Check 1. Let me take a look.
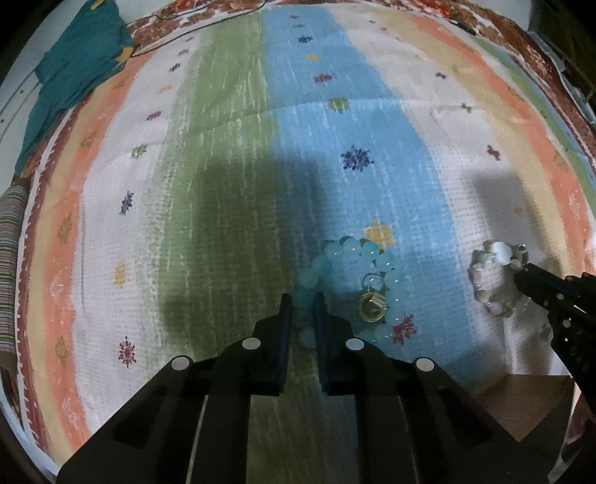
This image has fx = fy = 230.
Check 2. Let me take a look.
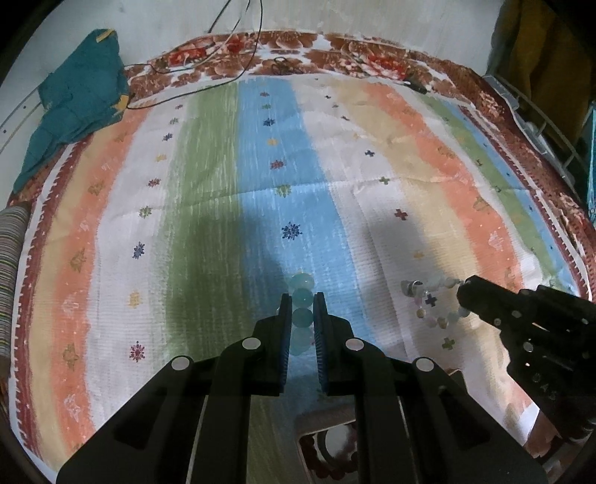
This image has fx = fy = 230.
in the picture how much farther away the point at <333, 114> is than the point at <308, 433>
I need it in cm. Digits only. 27.9
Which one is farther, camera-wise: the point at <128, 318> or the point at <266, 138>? point at <266, 138>
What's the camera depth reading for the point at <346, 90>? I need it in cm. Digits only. 45.8
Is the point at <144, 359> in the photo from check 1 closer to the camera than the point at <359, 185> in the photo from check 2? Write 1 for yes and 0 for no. 1
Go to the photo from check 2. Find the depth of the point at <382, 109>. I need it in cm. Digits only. 42.6
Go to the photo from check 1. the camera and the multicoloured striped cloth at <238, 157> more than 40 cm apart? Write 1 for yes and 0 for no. 0
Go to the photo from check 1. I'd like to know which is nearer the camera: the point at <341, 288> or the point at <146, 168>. point at <341, 288>
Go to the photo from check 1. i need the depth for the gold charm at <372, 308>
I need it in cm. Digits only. 12.5
